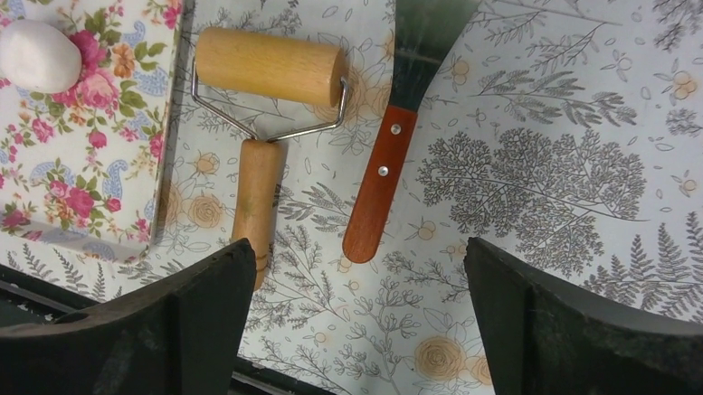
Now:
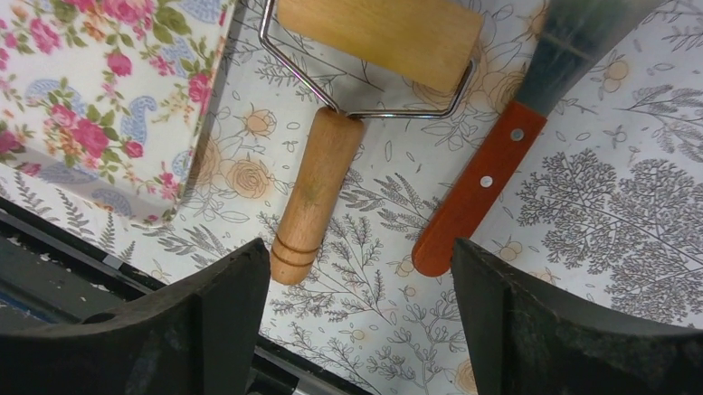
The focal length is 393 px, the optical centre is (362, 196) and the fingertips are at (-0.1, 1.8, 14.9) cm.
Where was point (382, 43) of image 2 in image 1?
[271, 79]
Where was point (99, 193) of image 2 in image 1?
[89, 246]
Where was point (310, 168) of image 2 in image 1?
[244, 186]
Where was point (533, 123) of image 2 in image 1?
[406, 118]
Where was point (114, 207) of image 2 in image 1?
[100, 254]
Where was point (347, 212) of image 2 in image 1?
[287, 224]
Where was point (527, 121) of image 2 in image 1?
[400, 117]
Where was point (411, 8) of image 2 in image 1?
[285, 50]
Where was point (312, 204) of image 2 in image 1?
[250, 215]
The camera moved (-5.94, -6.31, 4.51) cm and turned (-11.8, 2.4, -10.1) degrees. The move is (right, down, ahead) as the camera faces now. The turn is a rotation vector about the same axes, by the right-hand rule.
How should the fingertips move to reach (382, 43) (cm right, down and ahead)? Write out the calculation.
Match in image 1: (271, 79)
Lens distortion: small
Without the rotation = (271, 79) rotated by (11.8, -2.4, 10.1) degrees = (276, -36)
Disparity in x = 276 - 382 = -106 px
Pixels from centre = 276 - 362 = -86 px
Depth = (focal length * move right - pixels from centre * move ahead) / disparity = (393 * (-5.94) - (-86) * 4.51) / (-106) = (-2334.42 - (-387.86)) / (-106) = -1946.56 / (-106) = 18.4 cm
Right of the camera = (x - centre x) * depth / focal length = (382 - 362) * 18.4 / 393 = 0.9 cm
Down from the camera = (y - centre y) * depth / focal length = (43 - 196) * 18.4 / 393 = -7.2 cm
Offset = (right, down, depth) - fingertips = (0.9, -7.2, 18.4) - (-0.1, 1.8, 14.9) = (1.0, -9.0, 3.5) cm
If I closed now, would that point be between the fingertips? no
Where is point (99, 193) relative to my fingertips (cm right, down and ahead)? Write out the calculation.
Match in image 1: (89, 246)
Lens distortion: small
Without the rotation = (89, 246) rotated by (11.8, -2.4, 10.1) degrees = (64, 113)
Disparity in y = 113 - 193 = -80 px
Pixels from centre = 113 - 196 = -83 px
Depth = (focal length * move down - pixels from centre * move ahead) / disparity = (393 * (-6.31) - (-83) * 4.51) / (-80) = (-2479.83 - (-374.33)) / (-80) = -2105.5 / (-80) = 26.3 cm
Right of the camera = (x - centre x) * depth / focal length = (99 - 362) * 26.3 / 393 = -17.6 cm
Down from the camera = (y - centre y) * depth / focal length = (193 - 196) * 26.3 / 393 = -0.2 cm
Offset = (right, down, depth) - fingertips = (-17.6, -0.2, 26.3) - (-0.1, 1.8, 14.9) = (-17.5, -2.0, 11.4) cm
If I closed now, would that point be between the fingertips? no
